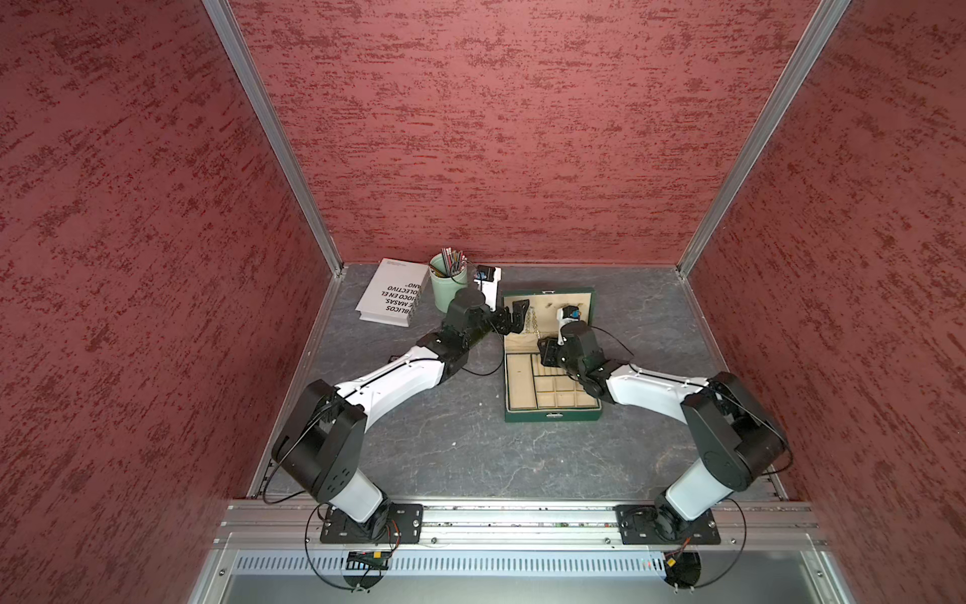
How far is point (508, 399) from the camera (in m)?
0.871
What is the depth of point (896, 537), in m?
0.619
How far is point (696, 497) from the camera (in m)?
0.588
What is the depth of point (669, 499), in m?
0.648
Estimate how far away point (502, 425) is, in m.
0.895
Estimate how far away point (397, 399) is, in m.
0.541
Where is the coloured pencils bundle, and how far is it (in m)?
(454, 261), 1.043 m
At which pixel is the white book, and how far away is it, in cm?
(392, 295), 109.3 cm
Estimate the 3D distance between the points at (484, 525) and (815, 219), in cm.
94.9
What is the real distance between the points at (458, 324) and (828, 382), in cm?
75.5
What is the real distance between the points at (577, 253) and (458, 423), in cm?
68.3
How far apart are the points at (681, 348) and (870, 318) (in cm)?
42.3
